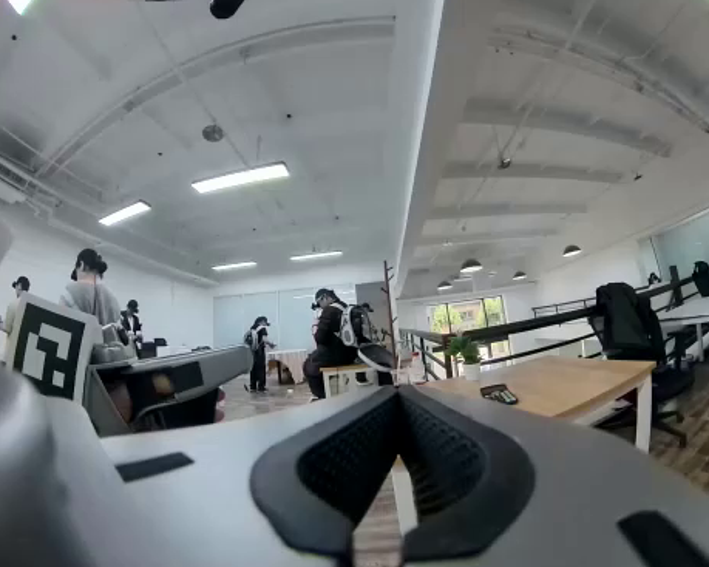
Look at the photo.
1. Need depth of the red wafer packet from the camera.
not in this picture
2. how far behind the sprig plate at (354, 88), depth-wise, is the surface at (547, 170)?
not visible
3. Can you tell how far the surface at (498, 82) is from the camera?
191 centimeters
4. camera distance: the surface at (271, 125) less than the calculator? Return a boolean.
false
